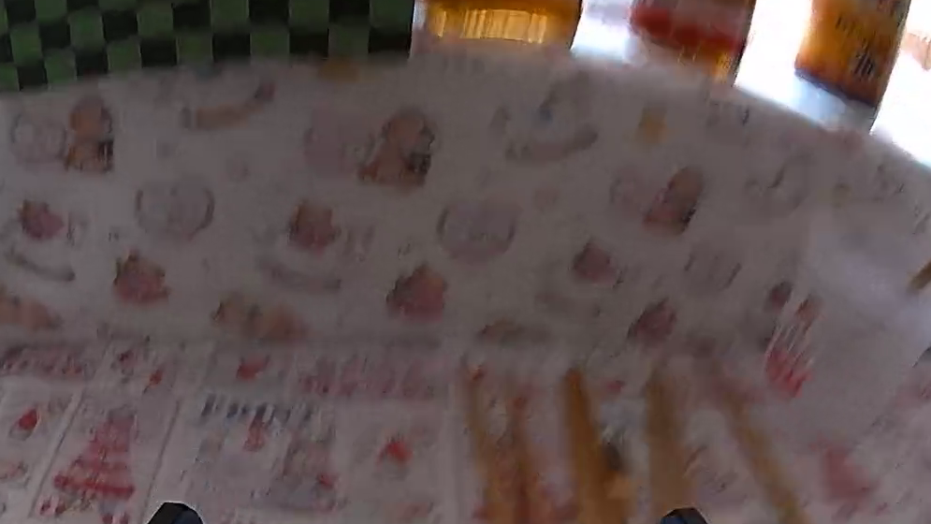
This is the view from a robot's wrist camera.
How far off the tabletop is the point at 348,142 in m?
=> 0.104
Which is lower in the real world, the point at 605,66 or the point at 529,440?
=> point at 529,440
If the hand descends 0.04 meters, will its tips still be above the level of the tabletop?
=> yep
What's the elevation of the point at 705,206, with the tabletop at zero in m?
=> 0.086
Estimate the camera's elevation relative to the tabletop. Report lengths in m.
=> 0.183
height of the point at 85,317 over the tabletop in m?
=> 0.020
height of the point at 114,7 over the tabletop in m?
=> 0.167
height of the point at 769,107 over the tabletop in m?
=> 0.142
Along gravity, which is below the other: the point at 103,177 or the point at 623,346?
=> point at 623,346
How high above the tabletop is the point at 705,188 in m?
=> 0.095
